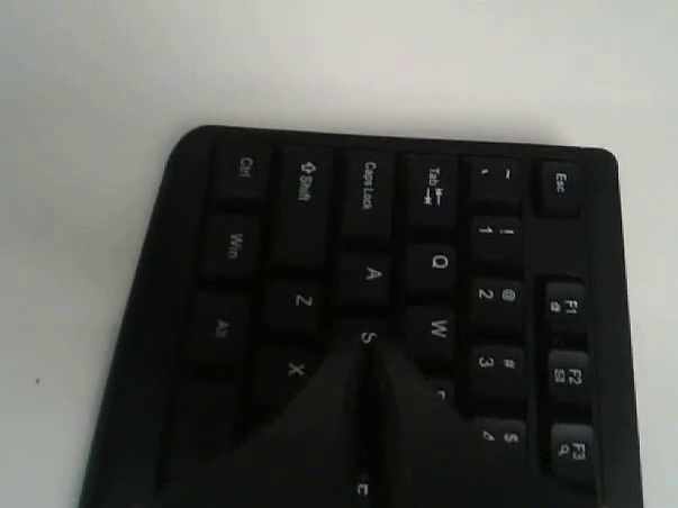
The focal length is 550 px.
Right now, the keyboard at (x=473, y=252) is 6 centimeters from the gripper tips.
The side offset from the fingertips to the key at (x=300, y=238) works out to 2 centimeters to the left.
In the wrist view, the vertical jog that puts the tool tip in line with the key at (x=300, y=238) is 2 centimeters up.
